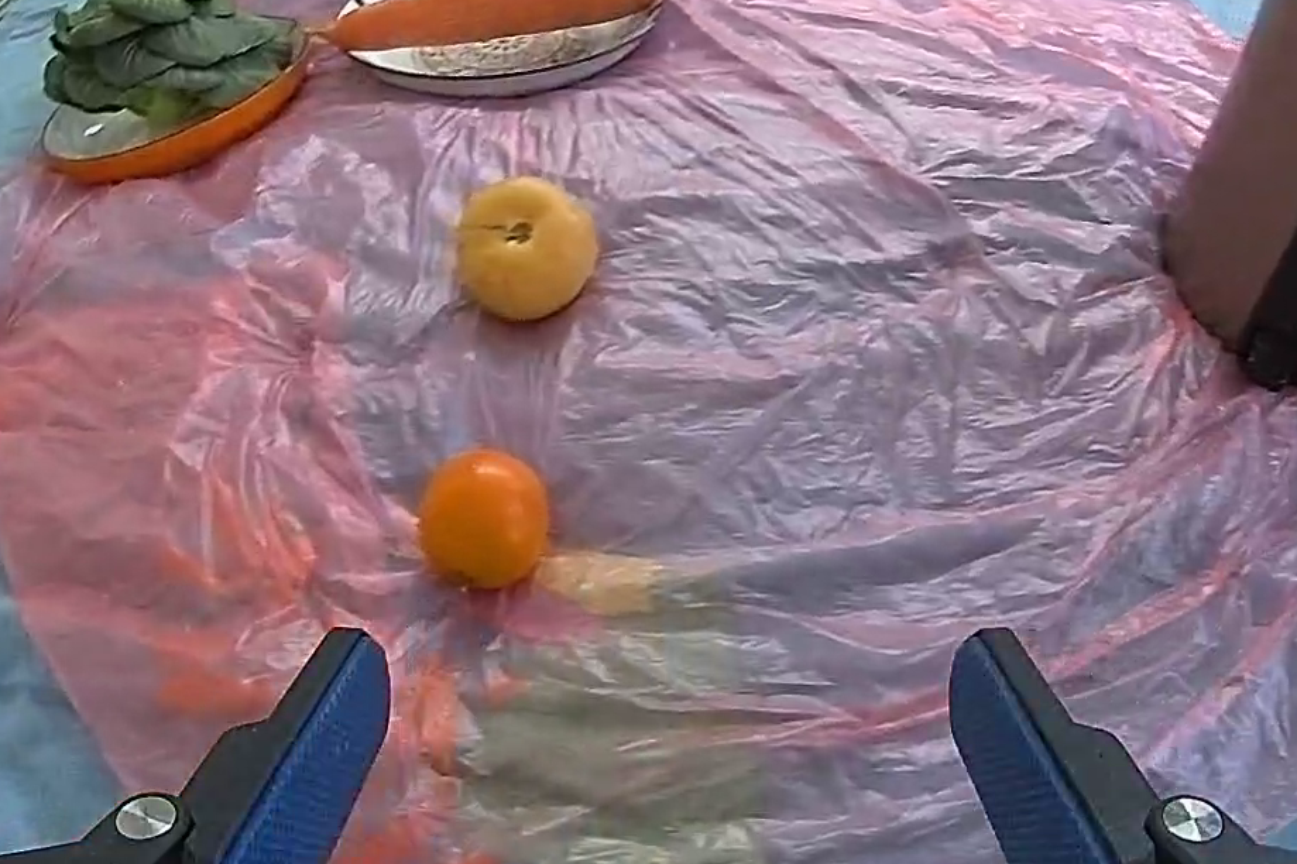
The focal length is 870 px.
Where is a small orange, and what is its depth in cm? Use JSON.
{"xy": [480, 504], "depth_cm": 23.6}
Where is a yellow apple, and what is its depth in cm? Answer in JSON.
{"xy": [527, 243], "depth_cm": 29.6}
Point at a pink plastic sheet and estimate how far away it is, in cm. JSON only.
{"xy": [879, 383], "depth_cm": 28.8}
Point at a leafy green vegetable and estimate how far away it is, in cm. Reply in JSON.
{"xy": [158, 40], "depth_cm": 37.4}
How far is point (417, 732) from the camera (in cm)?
20.6
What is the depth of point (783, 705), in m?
0.212
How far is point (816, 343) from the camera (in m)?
0.299
